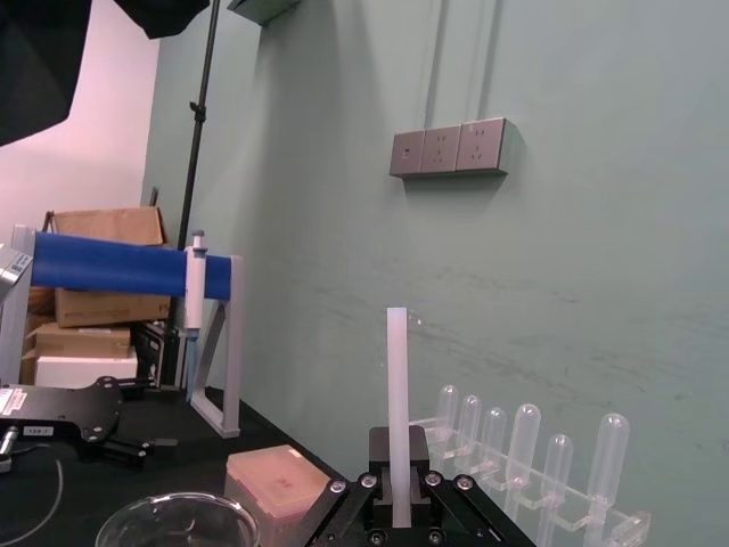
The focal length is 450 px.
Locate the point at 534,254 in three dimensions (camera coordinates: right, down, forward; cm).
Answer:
(27.0, -4.2, 72.8)

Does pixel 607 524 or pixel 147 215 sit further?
pixel 147 215

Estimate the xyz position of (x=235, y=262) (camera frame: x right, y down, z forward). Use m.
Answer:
(-0.216, -0.029, 0.724)

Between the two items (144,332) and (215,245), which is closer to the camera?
(215,245)

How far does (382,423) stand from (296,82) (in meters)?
0.997

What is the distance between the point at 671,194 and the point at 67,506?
0.809m

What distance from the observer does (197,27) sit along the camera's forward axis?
2.018 metres

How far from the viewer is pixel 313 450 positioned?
1117mm

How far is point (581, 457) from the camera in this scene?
649mm

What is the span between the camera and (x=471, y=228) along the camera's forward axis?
82.6 centimetres

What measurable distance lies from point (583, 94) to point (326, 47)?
78.7 cm

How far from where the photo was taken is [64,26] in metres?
1.049

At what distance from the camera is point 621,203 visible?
2.092ft

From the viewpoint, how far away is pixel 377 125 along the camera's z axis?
3.420 ft

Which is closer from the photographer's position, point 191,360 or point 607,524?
point 607,524

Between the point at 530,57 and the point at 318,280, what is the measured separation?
0.686 meters

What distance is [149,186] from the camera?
2364 millimetres
